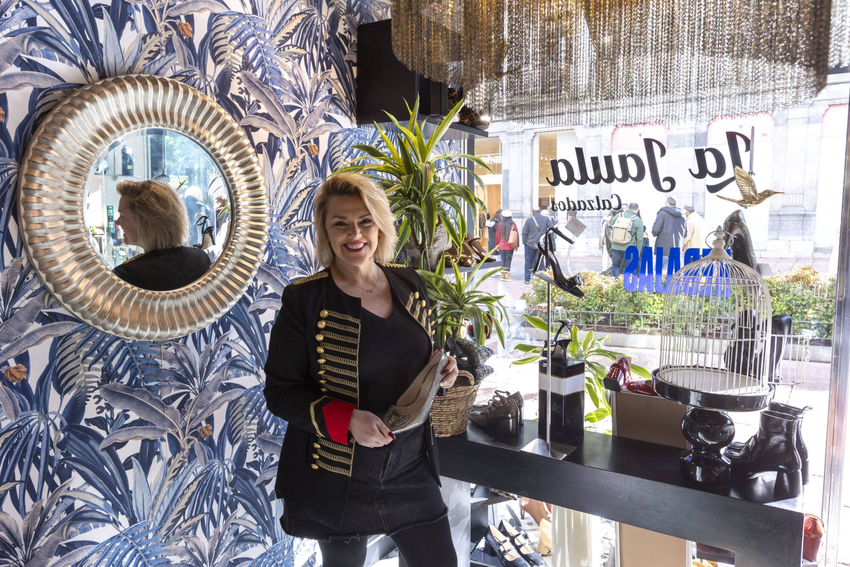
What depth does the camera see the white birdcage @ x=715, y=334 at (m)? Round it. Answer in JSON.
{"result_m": 2.0}
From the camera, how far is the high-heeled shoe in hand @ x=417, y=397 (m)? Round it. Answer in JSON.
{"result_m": 1.6}
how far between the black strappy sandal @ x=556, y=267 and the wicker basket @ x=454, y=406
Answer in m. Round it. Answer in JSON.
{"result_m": 0.5}
